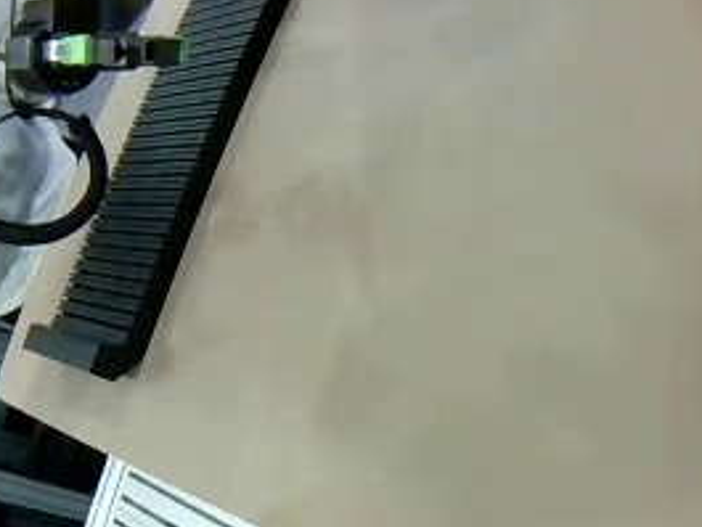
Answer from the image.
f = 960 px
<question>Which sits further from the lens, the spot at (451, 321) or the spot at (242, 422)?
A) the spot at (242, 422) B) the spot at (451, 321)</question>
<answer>A) the spot at (242, 422)</answer>
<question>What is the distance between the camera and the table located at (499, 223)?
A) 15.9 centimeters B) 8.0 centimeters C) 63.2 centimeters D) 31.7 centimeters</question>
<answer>C) 63.2 centimeters</answer>
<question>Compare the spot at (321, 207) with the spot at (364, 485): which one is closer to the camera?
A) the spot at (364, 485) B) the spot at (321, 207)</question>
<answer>A) the spot at (364, 485)</answer>
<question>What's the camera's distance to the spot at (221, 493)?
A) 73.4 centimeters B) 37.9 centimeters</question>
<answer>A) 73.4 centimeters</answer>
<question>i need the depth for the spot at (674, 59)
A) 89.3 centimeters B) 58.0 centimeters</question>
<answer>B) 58.0 centimeters</answer>
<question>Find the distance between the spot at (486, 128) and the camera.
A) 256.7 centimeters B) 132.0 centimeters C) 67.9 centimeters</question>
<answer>C) 67.9 centimeters</answer>
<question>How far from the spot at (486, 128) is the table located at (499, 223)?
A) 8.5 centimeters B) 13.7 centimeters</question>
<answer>A) 8.5 centimeters</answer>
